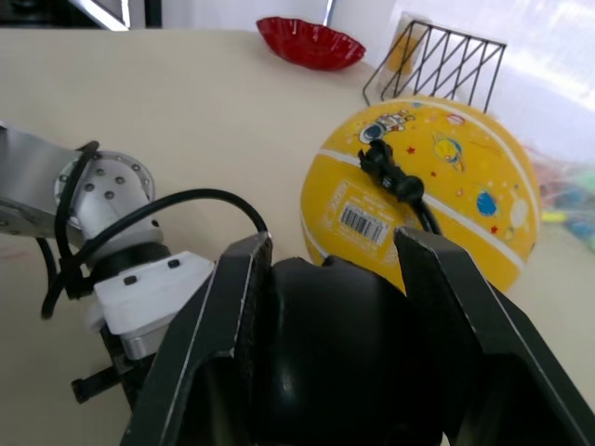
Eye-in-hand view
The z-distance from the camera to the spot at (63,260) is 0.185 metres.
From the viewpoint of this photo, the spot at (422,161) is 0.204 metres away.
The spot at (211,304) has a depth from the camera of 0.066 metres.
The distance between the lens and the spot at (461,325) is 0.062 metres.
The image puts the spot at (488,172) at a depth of 0.201 metres.
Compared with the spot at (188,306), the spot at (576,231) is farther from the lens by 0.388 metres.
